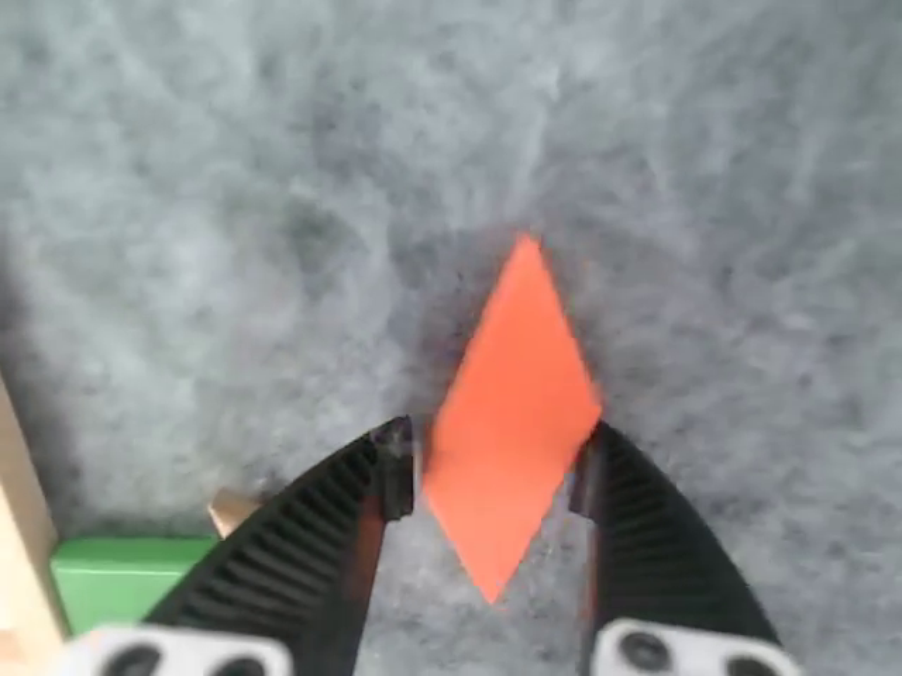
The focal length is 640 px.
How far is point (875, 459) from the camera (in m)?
0.122
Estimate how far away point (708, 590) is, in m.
0.085
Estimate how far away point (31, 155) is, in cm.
10.3
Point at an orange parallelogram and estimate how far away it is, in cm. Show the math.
Pixel: (512, 410)
Endpoints: (450, 391), (577, 450)
Apparent span = √((577 − 450)² + (450 − 391)²) = 140 px
Real span ≈ 2.4 cm
Depth = focal length × real span ÷ apparent span = 640 × 2.4 ÷ 140 = 11.0 cm
